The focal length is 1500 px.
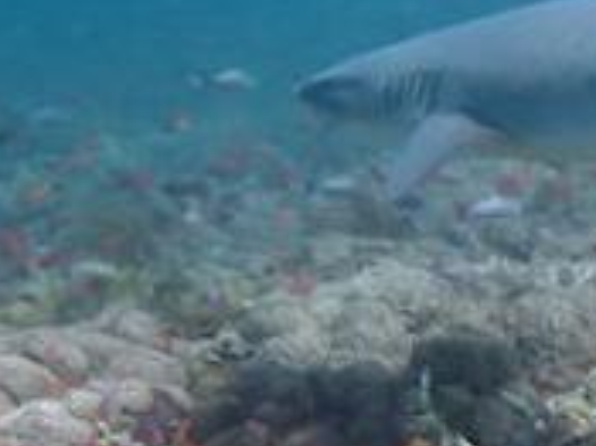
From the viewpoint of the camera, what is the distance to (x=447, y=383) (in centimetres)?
649

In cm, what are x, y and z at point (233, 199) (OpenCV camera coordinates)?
(-65, -26, 1683)

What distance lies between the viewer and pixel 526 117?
7.01 m

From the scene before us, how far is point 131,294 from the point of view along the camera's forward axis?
1087cm

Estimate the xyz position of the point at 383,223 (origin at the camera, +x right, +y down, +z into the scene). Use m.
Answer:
(0.81, 0.00, 14.21)

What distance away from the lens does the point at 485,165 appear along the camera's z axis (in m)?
17.1

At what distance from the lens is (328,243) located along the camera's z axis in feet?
42.6

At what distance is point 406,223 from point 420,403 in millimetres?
7738

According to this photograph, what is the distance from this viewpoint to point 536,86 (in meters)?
6.95

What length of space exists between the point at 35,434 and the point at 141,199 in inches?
420

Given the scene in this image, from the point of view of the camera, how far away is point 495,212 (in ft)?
41.5

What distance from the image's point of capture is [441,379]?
21.3ft

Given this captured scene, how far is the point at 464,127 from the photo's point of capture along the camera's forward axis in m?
7.08

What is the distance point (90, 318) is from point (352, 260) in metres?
2.51

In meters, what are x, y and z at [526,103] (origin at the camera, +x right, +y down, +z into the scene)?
(1.07, -0.56, 7.00)
